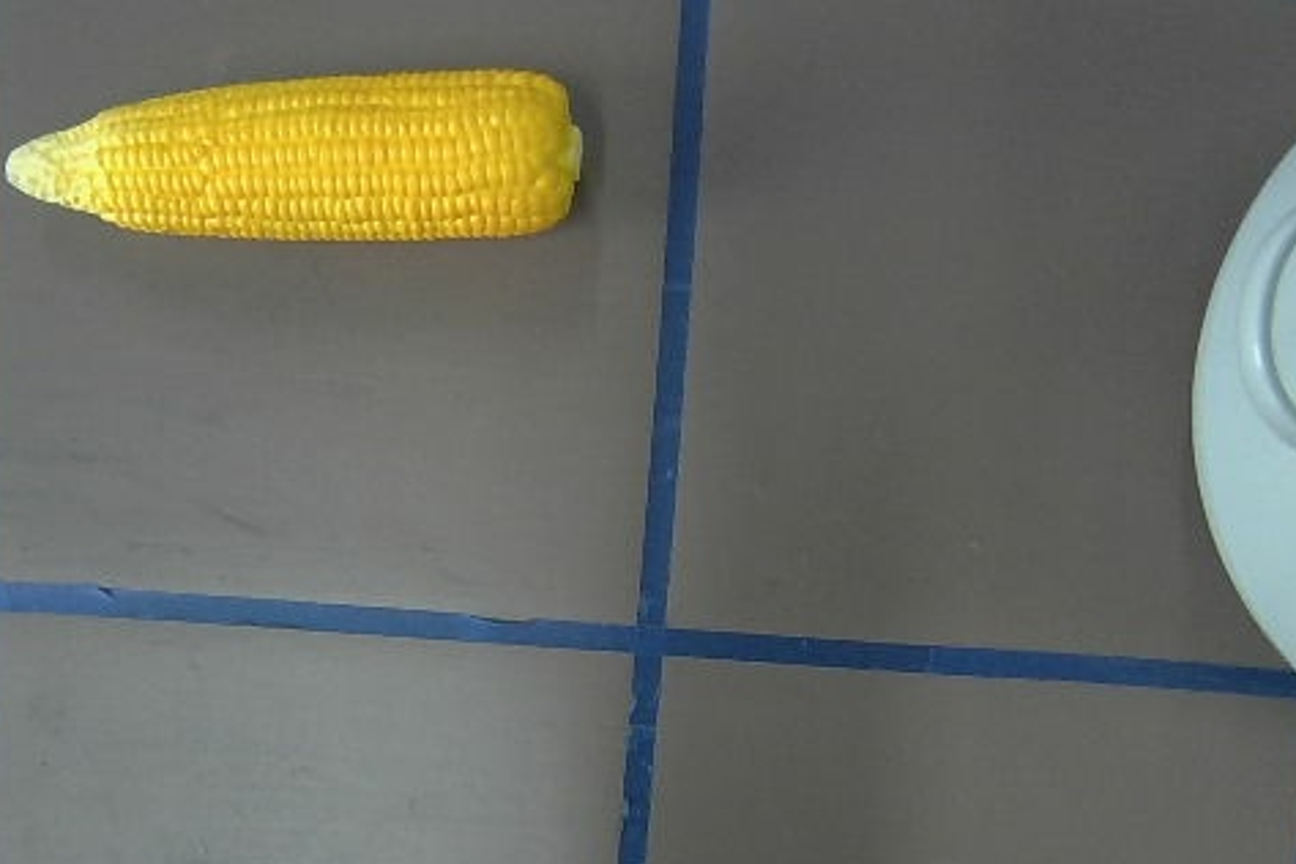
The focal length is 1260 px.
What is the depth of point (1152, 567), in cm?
43.8
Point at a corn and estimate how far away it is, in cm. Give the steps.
Position in the image: (310, 157)
Edge pixels: (6, 173), (580, 150)
Span in the image = √((580 - 6)² + (173 - 150)²) = 574 px
Real span ≈ 18.4 cm
Depth = focal length · real span / span in the image = 1260 · 18.4 / 574 = 40.4 cm
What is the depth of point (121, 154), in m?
0.389
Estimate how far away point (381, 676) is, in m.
0.442
